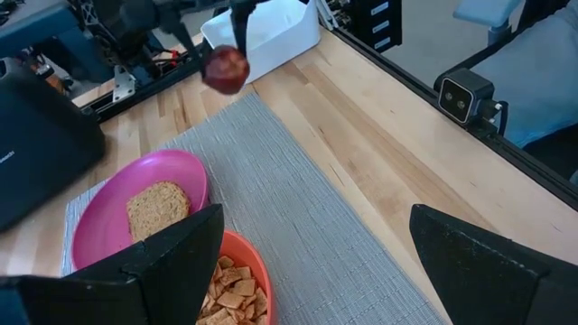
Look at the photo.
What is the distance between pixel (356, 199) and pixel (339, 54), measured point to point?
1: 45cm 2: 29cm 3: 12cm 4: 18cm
2: 29cm
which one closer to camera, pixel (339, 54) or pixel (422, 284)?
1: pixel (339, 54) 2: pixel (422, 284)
2: pixel (422, 284)
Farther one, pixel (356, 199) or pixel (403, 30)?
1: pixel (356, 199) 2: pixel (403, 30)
2: pixel (403, 30)
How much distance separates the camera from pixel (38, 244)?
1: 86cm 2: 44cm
2: 44cm
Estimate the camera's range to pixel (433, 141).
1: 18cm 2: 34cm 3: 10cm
2: 34cm
